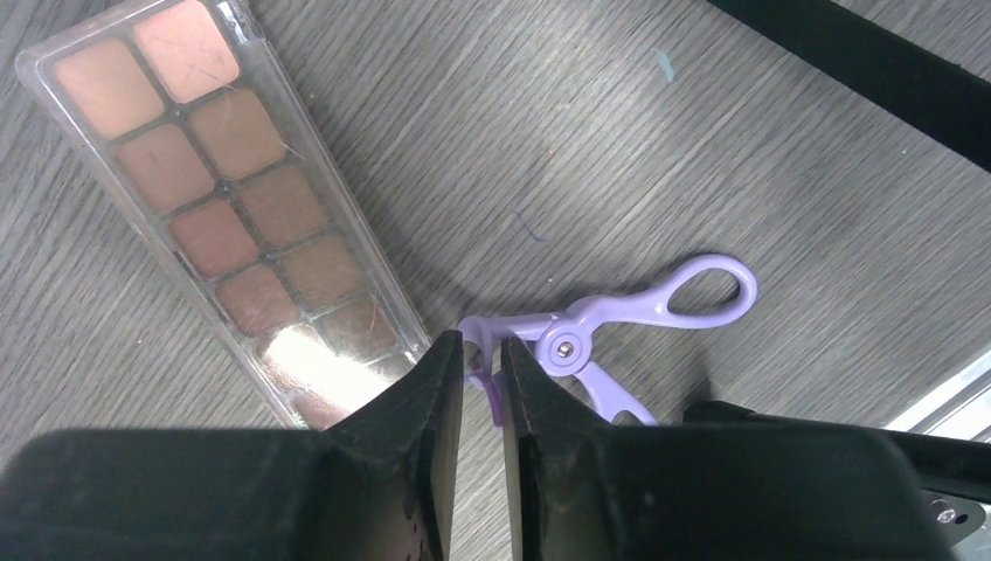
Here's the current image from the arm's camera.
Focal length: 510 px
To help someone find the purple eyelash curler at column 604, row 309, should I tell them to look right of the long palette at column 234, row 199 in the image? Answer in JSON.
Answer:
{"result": "yes"}
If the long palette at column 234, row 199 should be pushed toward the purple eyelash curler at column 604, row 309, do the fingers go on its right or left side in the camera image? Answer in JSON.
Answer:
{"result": "left"}
